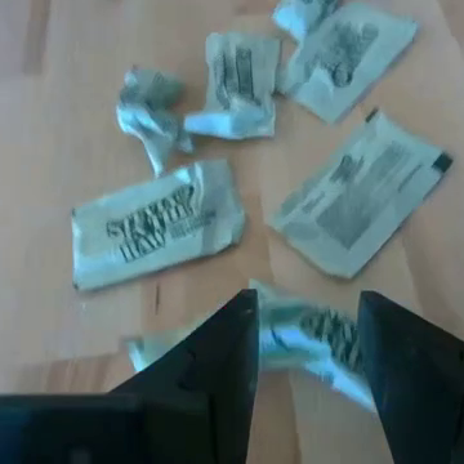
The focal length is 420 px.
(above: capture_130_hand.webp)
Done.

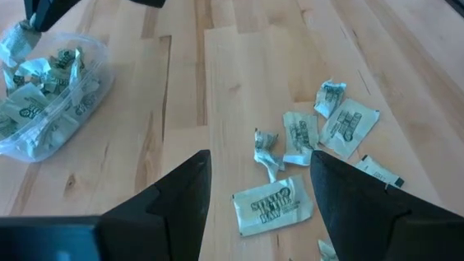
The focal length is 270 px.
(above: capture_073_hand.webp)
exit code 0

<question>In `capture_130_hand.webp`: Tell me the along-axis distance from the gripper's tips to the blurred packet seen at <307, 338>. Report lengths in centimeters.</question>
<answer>0.8 centimetres</answer>
